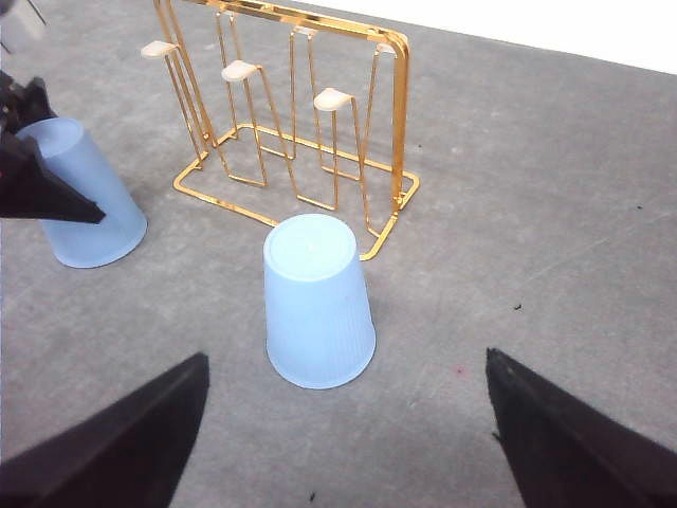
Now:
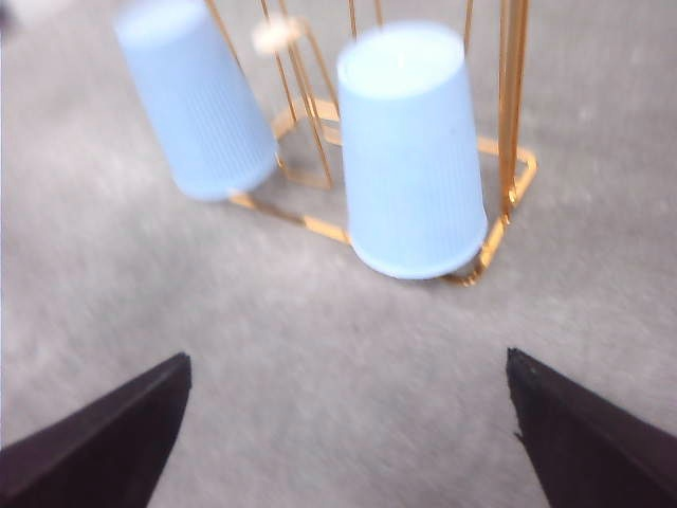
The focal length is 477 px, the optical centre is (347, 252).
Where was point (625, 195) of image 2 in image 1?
[475, 206]
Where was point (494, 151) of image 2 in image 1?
[389, 171]
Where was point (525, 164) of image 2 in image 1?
[411, 180]
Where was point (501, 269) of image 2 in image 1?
[389, 250]
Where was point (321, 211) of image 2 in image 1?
[256, 204]
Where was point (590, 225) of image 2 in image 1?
[451, 225]
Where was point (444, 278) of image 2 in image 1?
hidden
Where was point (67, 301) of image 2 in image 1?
[27, 261]
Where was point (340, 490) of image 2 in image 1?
[265, 392]
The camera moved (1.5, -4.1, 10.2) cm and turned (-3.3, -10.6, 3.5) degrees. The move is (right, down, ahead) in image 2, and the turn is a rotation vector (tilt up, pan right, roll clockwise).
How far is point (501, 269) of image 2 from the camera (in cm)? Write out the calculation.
Match in image 1: (389, 250)
Lens distortion: small
Without the rotation = (389, 250) rotated by (3.3, 10.6, -3.5) degrees = (480, 216)
Shift in y = 216 - 269 = -53 px
Pixels from centre = 216 - 252 = -36 px
Depth = (focal length * move down - pixels from centre * move ahead) / shift = (477 * (-4.1) - (-36) * 10.2) / (-53) = (-1955.7 - (-367.2)) / (-53) = -1588.5 / (-53) = 30.0 cm
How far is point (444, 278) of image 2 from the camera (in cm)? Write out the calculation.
Match in image 1: hidden, so can't triangulate
Depth by eye ≈ 31.0 cm
